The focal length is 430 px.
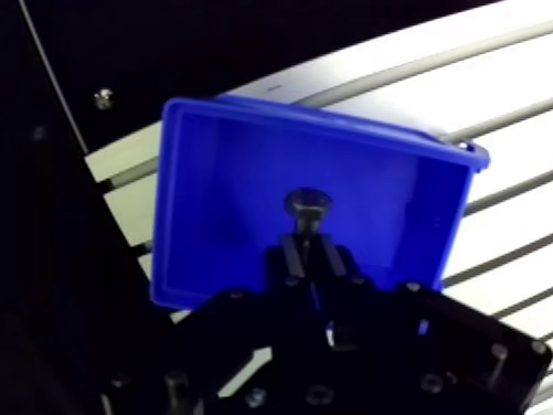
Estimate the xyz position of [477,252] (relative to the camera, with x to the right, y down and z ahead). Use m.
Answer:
(0.144, 0.031, 0.278)

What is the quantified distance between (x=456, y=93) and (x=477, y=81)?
0.017 metres

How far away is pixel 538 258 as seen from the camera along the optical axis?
28.0cm

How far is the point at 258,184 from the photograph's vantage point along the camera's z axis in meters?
0.264

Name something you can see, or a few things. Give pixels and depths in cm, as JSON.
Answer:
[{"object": "blue bin", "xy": [205, 188], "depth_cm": 25.9}]

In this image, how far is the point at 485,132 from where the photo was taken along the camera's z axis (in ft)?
0.827

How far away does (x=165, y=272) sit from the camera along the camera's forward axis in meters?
0.205

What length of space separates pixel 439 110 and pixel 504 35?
73 mm

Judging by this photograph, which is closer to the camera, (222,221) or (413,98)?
(413,98)

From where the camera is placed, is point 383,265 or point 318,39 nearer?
point 318,39

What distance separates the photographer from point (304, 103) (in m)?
0.250

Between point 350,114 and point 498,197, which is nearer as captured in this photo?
point 350,114

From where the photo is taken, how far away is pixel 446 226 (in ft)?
0.782

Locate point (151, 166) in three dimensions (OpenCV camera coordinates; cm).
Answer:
(-8.1, -2.7, 26.6)

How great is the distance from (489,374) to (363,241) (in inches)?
6.76

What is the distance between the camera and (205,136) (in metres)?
0.239

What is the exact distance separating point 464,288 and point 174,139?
23.0 cm

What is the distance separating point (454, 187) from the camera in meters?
0.234
